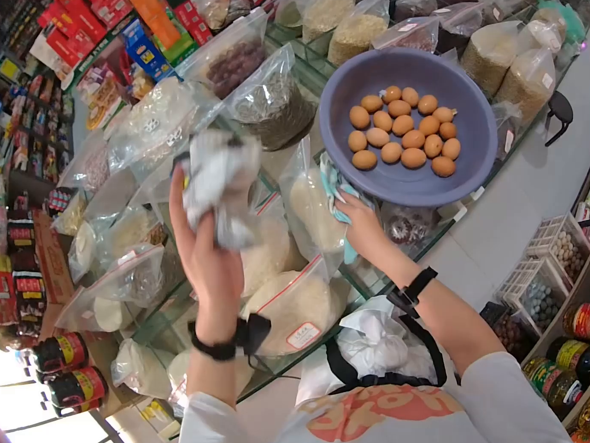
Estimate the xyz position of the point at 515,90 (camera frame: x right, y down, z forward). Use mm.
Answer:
(596, -368, 466)

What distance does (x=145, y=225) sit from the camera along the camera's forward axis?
71.5cm

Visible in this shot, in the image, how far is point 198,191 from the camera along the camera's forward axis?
258 millimetres

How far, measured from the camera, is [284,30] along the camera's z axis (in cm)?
76.5

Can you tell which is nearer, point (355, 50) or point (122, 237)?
point (355, 50)

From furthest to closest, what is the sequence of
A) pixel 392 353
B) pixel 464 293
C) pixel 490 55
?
pixel 464 293 → pixel 490 55 → pixel 392 353

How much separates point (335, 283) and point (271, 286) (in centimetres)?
16.9

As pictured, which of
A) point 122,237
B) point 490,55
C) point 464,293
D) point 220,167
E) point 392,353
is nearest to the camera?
point 220,167

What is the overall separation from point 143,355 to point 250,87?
81.6 centimetres

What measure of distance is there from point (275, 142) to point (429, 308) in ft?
1.880

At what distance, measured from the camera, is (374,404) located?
0.821 feet

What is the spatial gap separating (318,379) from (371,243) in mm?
278

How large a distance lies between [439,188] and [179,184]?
481mm

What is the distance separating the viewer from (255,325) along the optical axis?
33.4 cm

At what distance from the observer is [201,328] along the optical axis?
28.0 centimetres

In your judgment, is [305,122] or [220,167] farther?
[305,122]

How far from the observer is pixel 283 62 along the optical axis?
58.9 cm

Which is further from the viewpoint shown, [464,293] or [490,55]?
[464,293]

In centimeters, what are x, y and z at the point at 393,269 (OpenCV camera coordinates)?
(15.2, 7.6, 38.7)

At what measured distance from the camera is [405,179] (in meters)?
0.525

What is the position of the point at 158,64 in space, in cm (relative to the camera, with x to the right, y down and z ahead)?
(-92.2, -96.8, 130.0)

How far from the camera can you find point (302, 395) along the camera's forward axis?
0.425 metres

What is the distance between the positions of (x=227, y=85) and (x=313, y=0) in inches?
17.06
